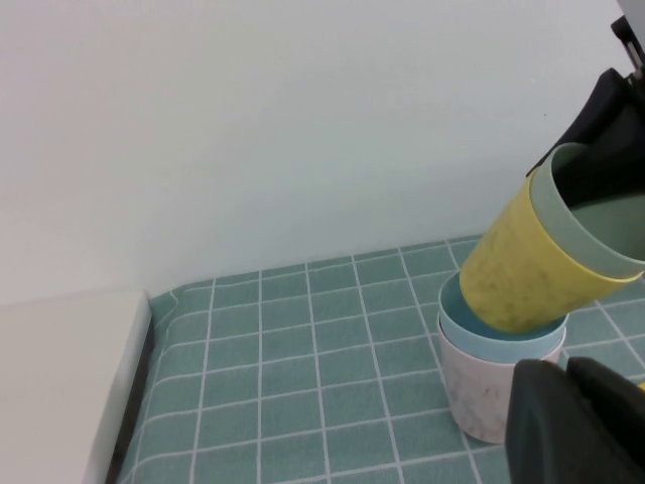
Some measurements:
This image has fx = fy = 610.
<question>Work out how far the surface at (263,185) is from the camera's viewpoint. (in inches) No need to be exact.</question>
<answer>25 inches</answer>
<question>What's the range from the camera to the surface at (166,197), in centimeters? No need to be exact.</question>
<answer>63 centimeters</answer>
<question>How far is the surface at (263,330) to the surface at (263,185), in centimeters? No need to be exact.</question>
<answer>15 centimeters</answer>
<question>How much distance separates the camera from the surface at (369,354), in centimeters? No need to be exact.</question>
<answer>54 centimeters</answer>
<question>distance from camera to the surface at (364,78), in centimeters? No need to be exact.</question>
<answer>58 centimeters</answer>
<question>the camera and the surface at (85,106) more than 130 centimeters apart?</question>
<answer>No</answer>
